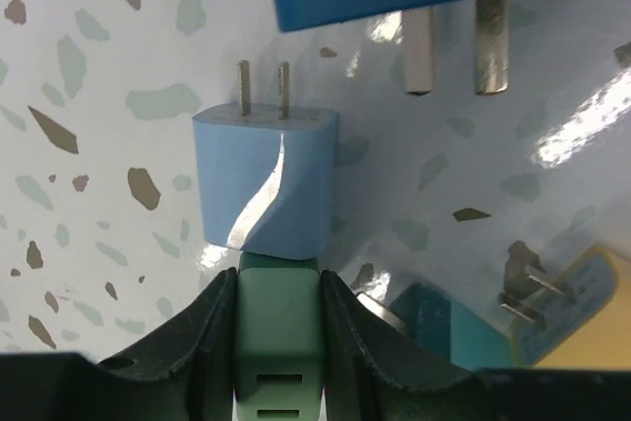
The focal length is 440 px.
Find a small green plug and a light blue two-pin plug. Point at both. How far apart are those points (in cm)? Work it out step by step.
Small green plug: at (277, 340), depth ≈ 11.7 cm
Light blue two-pin plug: at (267, 186), depth ≈ 12.8 cm
Difference across the image ≈ 4.2 cm
Depth difference = 12.8 - 11.7 = 1.1 cm
Distance = √(difference across the image² + depth difference²) = √(4.2² + 1.1²) = 4.3 cm
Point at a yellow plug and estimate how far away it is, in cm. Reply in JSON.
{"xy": [578, 290], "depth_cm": 12.5}
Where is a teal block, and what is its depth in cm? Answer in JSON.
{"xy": [442, 329], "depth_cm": 14.4}
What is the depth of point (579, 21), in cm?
10.8
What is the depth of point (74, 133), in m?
0.179
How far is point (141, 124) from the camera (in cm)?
16.6
